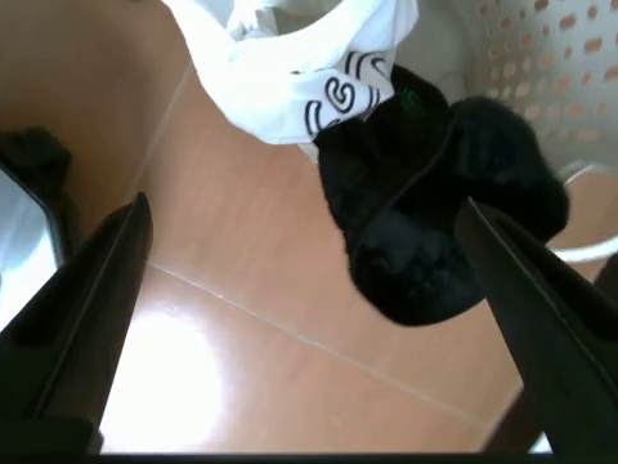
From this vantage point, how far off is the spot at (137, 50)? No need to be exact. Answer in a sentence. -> It's roughly 26in from the lens.
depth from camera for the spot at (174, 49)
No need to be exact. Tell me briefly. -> Depth: 26in.
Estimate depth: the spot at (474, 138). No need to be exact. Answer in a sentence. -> The spot at (474, 138) sits about 15in away.
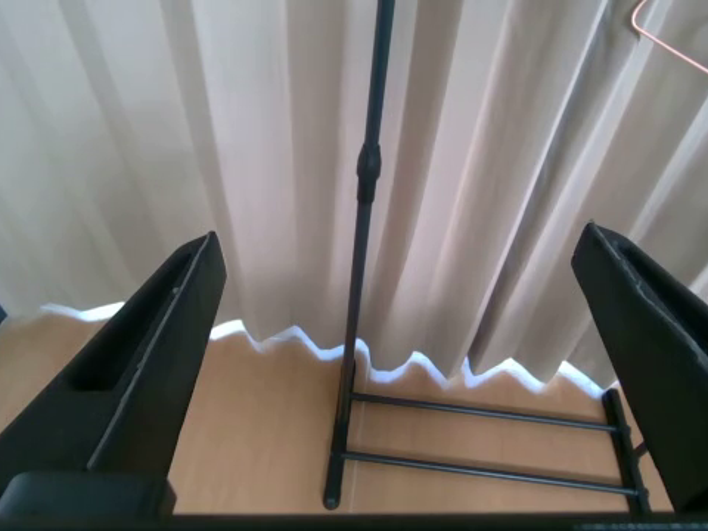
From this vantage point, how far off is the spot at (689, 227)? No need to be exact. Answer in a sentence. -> It's roughly 38in from the lens.
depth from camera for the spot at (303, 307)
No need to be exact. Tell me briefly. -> Depth: 51in.
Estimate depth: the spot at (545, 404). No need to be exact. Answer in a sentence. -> The spot at (545, 404) sits about 53in away.
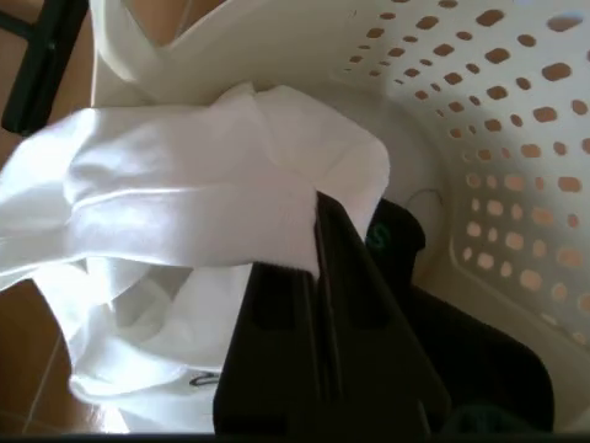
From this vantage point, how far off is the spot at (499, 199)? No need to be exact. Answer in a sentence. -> It's roughly 18in from the lens.
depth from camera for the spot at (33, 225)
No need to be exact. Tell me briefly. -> Depth: 9in.
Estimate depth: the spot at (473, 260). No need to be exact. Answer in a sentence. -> The spot at (473, 260) sits about 20in away.
